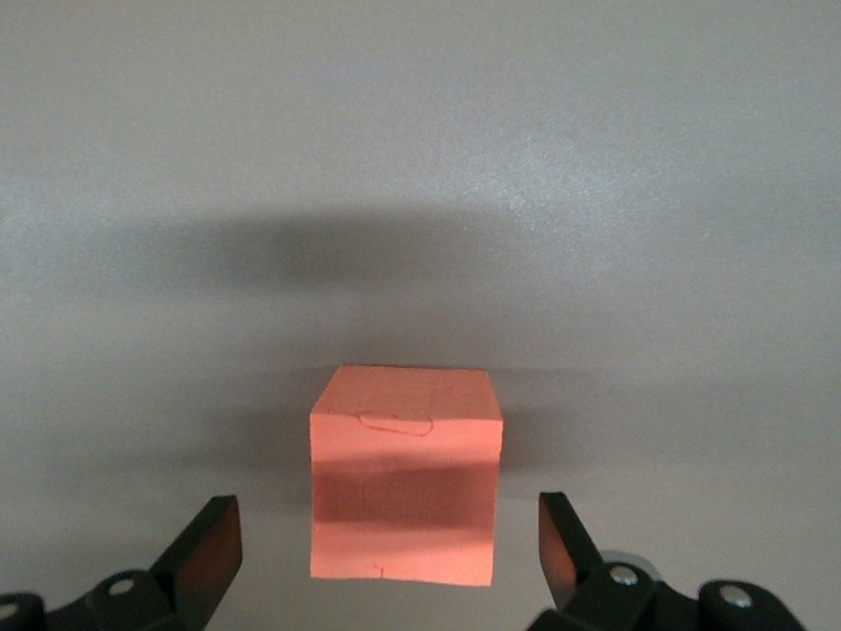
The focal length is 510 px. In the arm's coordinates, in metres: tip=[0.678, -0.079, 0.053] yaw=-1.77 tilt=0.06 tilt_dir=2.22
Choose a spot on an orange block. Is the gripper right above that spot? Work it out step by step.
Orange block: at (404, 439)
Where the gripper would land: (392, 491)
Error right in the image ≈ 0.004 m
Error up in the image ≈ 0.018 m
Image right, in the arm's axes = (cos(yaw), sin(yaw)) = (cos(-1.77), sin(-1.77)) = (-0.198, -0.980)
Image up, in the arm's axes = (-sin(yaw), cos(yaw)) = (0.980, -0.198)
Move = error right · image right + error up · image up = 0.004 · (-0.198, -0.980) + 0.018 · (0.980, -0.198) = (0.017, -0.007) m
Goal = tip + move = (0.678, -0.079) + (0.017, -0.007) = (0.695, -0.086) m
Length of the move = √(0.017² + (-0.007)²) = 0.018 m
Lined up (within 0.02 m)? 0.018 < 0.02, so yes
